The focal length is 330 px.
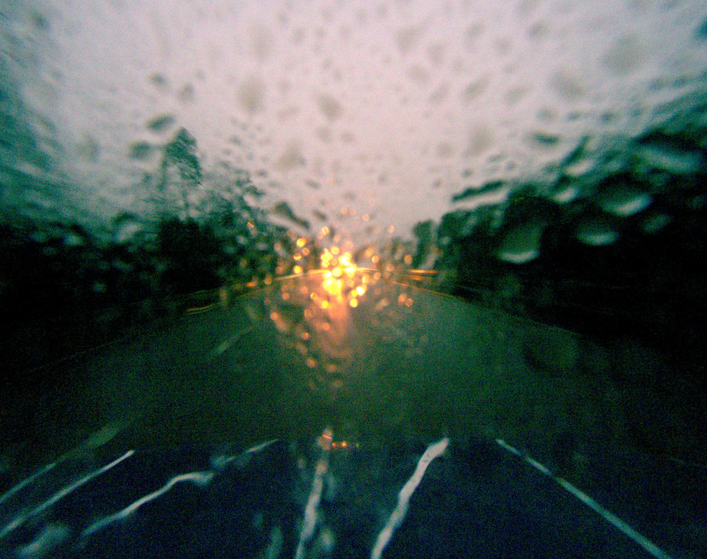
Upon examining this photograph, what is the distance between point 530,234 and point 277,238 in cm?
5430

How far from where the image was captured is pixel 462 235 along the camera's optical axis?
63.7 metres

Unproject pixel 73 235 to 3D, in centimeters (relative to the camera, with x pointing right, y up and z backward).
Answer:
(-1392, 217, -1551)

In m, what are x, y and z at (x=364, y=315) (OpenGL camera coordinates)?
(0.32, -1.23, -11.34)

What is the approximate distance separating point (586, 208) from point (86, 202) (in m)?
41.8

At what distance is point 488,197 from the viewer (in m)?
49.3

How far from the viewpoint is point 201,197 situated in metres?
35.9

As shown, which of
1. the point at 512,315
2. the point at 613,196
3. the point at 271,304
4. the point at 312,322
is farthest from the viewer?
the point at 613,196

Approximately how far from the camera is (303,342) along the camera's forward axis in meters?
7.49

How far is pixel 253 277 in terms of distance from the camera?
4938cm

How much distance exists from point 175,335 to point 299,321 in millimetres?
3567

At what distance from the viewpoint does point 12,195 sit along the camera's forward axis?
1208 centimetres

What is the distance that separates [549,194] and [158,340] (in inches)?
1734

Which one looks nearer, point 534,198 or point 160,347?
point 160,347

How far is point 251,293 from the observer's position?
23.5 m

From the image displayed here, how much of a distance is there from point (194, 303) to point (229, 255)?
26115 mm

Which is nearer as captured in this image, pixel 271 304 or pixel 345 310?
pixel 345 310

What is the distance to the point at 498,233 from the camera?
58.1 meters

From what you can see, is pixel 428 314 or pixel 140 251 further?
pixel 140 251

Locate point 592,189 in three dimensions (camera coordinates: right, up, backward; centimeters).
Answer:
(2606, 986, -3832)

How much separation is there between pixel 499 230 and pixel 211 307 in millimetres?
47560

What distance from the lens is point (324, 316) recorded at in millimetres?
11126

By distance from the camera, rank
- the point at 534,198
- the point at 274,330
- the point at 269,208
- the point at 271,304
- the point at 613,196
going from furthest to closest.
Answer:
the point at 269,208 > the point at 534,198 > the point at 613,196 > the point at 271,304 > the point at 274,330
